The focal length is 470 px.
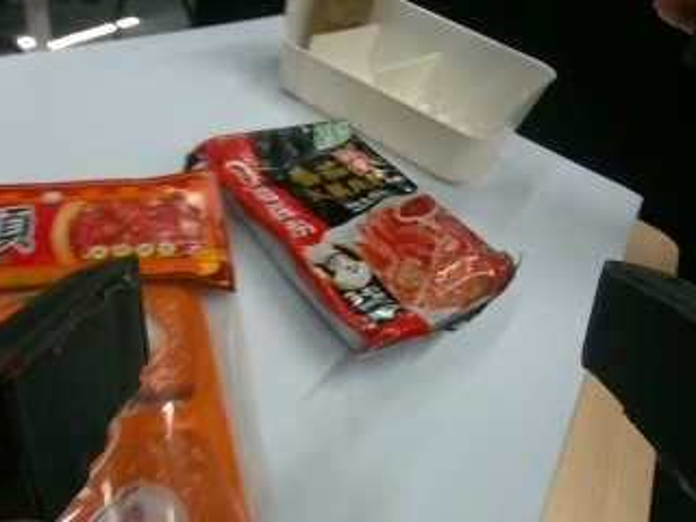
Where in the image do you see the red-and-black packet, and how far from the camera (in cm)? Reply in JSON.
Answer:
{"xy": [362, 229], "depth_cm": 30.5}

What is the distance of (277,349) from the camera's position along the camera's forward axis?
0.806 ft

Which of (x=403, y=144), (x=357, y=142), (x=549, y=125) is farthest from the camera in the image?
(x=549, y=125)

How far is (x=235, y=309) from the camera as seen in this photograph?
25.0 cm

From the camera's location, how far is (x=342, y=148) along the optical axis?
1.247ft

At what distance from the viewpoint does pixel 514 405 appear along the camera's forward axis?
0.869 ft

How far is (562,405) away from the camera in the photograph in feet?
0.90

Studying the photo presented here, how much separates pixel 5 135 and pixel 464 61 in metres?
0.41

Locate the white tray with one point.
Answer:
[438,103]

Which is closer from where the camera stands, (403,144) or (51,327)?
(51,327)

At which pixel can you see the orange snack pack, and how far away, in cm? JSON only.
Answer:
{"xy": [177, 433], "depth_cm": 17.9}

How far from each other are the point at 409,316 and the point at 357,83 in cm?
25.1

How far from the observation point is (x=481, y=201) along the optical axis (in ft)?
1.38

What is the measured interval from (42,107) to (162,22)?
6.879ft

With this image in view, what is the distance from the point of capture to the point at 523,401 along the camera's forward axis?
269 millimetres

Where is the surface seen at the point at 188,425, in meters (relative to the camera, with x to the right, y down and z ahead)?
(-0.064, 0.065, 0.184)

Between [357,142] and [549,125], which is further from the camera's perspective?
[549,125]

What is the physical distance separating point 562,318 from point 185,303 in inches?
9.89

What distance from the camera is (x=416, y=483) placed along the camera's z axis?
0.21 metres

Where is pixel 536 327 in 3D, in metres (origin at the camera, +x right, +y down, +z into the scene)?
(0.124, 0.044, 0.319)
